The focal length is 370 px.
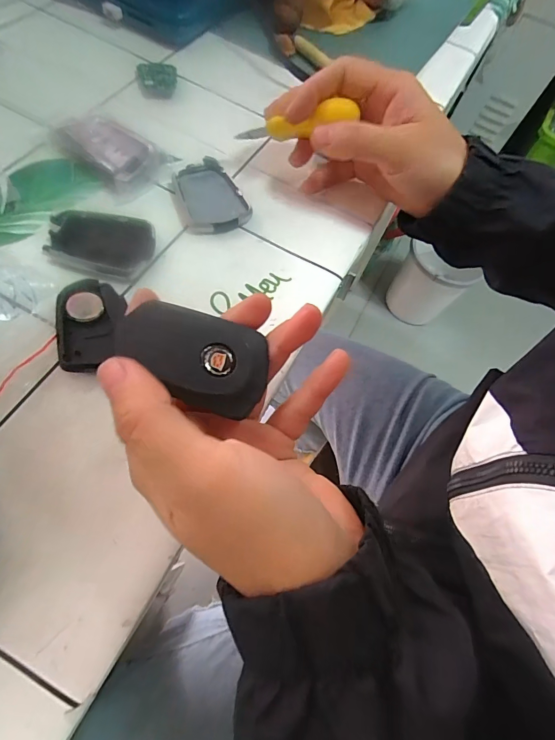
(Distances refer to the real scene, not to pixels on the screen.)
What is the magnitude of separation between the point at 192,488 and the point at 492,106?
1351 mm

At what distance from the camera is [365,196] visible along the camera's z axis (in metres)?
0.276

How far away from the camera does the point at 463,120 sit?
42.87 inches

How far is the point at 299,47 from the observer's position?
0.338 meters

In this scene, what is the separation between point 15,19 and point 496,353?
1.201 m

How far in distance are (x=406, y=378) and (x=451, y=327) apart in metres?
0.774

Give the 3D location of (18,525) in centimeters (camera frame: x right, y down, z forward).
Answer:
(-11.1, 6.7, 16.0)

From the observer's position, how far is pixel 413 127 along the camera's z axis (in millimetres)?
214

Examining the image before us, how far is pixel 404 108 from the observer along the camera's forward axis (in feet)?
0.702

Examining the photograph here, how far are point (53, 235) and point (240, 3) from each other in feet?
0.962

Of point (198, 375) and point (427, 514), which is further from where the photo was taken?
point (427, 514)

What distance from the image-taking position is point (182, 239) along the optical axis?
23.6 cm

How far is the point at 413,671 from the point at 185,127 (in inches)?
13.30

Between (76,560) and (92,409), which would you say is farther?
(92,409)

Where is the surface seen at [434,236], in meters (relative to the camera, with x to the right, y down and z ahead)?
(0.104, -0.089, 0.249)

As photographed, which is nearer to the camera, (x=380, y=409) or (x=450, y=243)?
(x=450, y=243)

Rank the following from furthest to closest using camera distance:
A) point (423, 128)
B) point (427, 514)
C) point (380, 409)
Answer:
point (380, 409) → point (427, 514) → point (423, 128)

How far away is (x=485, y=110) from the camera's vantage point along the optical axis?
1048mm

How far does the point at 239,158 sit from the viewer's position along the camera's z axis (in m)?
0.276

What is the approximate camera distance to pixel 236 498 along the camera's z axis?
102 mm

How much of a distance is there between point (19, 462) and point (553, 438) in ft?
0.805

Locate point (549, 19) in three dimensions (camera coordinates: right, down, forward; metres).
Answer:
(0.633, -0.817, 0.869)

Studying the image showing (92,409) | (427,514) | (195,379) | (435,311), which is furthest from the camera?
(435,311)
